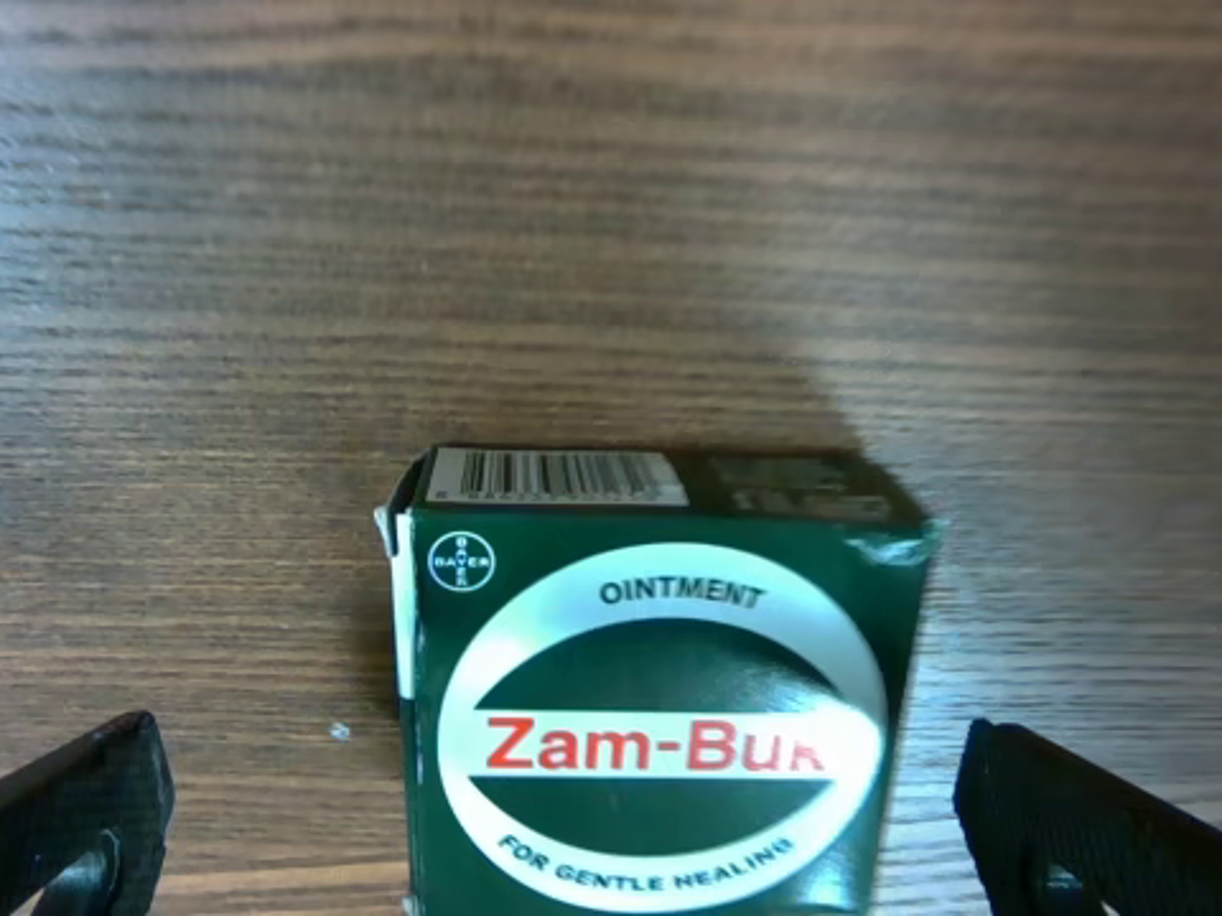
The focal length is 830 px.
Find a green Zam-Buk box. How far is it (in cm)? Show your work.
Position in the image: (658, 599)
Endpoints: (398, 681), (905, 681)
Span in the image = 905 - 398 = 507 px
Real span: about 6.1 cm
Depth = focal length * real span / span in the image = 830 * 6.1 / 507 = 10.0 cm
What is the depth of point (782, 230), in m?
0.111
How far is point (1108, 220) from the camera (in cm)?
11.4
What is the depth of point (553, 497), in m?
0.096
